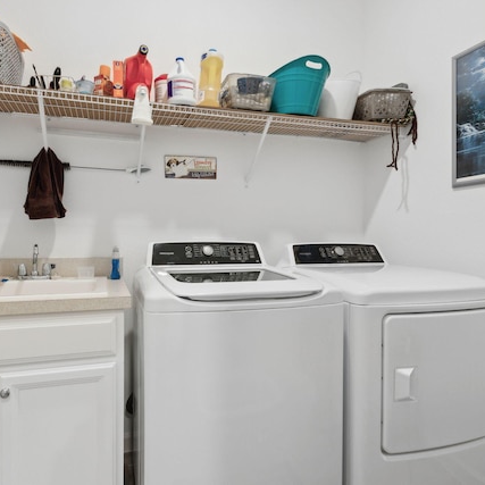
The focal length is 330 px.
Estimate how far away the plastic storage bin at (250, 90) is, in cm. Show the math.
Opposite edges: (219, 93), (273, 93)
Real span: about 27.1 cm
Span in the image = 273 - 219 = 54 px
Distance = focal length * real span / span in the image = 330 * 27.1 / 54 = 165.6 cm
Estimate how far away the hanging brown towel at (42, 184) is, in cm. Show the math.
Opposite edges: (43, 147), (45, 219)
Real span: about 35.7 cm
Span in the image = sqrt((45 - 43)^2 + (219 - 147)^2) = 72 px
Distance = focal length * real span / span in the image = 330 * 35.7 / 72 = 163.6 cm
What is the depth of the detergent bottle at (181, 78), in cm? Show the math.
Opposite edges: (181, 57), (181, 105)
Real span: about 23.0 cm
Span in the image = 105 - 57 = 48 px
Distance = focal length * real span / span in the image = 330 * 23.0 / 48 = 158.1 cm
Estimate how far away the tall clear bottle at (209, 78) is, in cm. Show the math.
Opposite edges: (212, 48), (207, 107)
Real span: about 30.2 cm
Span in the image = sqrt((212 - 207)^2 + (107 - 48)^2) = 59 px
Distance = focal length * real span / span in the image = 330 * 30.2 / 59 = 168.9 cm
